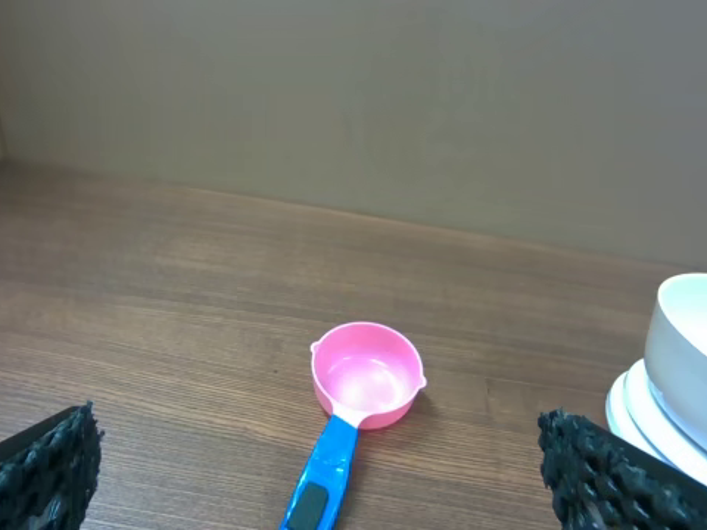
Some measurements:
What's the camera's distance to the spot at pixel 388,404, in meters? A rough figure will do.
approximately 0.34m
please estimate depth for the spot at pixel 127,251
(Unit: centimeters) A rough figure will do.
approximately 47cm
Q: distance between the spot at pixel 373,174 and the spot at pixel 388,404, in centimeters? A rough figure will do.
approximately 35cm
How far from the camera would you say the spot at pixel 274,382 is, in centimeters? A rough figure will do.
approximately 34cm
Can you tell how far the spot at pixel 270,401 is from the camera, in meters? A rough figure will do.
approximately 0.32m
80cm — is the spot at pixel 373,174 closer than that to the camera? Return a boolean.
true
